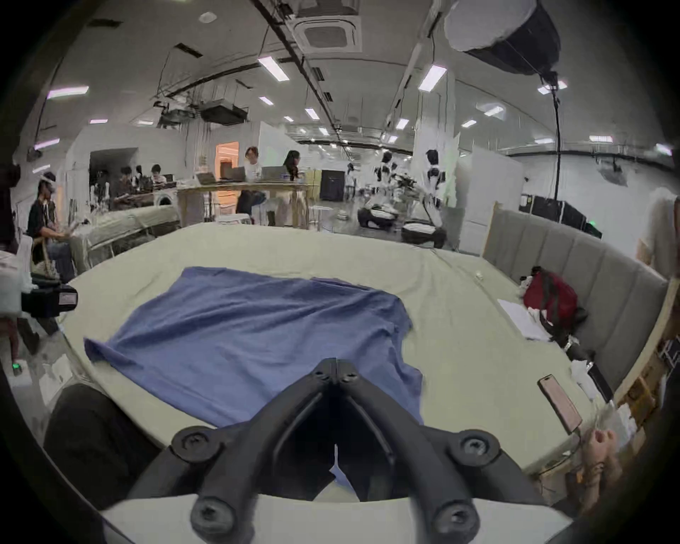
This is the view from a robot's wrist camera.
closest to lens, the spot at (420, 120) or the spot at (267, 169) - The spot at (267, 169)
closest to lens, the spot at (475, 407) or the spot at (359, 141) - The spot at (475, 407)
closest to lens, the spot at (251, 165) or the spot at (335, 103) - The spot at (251, 165)
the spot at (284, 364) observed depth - 0.30 metres
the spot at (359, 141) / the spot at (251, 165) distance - 6.80 metres
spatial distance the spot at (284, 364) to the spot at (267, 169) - 2.37 metres
